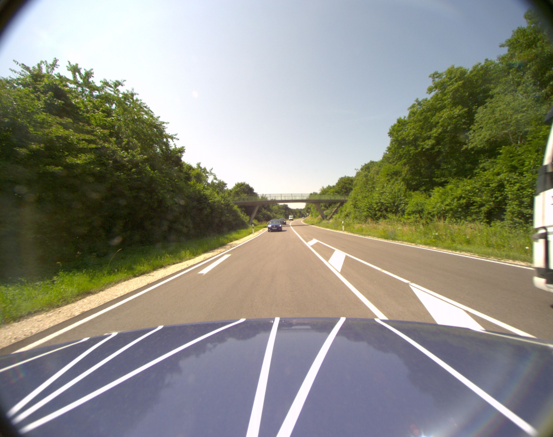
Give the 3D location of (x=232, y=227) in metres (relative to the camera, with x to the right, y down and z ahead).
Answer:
(-6.48, 1.04, 27.76)

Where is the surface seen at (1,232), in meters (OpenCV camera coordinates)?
(-8.41, 0.37, 5.92)

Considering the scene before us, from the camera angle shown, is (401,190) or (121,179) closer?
(121,179)

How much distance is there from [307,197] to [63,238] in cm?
3892

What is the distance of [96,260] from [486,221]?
2054 cm

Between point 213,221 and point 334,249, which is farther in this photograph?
point 213,221

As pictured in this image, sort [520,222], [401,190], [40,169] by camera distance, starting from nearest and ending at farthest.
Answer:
[40,169] → [520,222] → [401,190]

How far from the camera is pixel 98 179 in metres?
8.31

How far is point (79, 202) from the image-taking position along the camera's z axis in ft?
27.3

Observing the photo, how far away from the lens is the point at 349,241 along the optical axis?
41.4ft

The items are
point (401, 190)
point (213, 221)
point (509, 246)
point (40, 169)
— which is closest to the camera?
point (40, 169)

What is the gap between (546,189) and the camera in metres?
9.01

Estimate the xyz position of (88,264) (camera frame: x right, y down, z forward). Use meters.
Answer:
(-7.34, 1.68, 7.51)

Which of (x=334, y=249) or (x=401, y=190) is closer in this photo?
(x=334, y=249)

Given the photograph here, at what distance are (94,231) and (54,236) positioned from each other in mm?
1658

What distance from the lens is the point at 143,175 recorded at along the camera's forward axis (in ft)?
32.9

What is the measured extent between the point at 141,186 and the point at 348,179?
6470 cm

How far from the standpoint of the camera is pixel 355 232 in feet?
60.4

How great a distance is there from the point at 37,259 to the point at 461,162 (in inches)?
1409

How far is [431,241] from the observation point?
11858 mm

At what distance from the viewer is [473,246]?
9042 mm

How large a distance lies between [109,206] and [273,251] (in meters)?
8.64

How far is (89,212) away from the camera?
8.70 meters
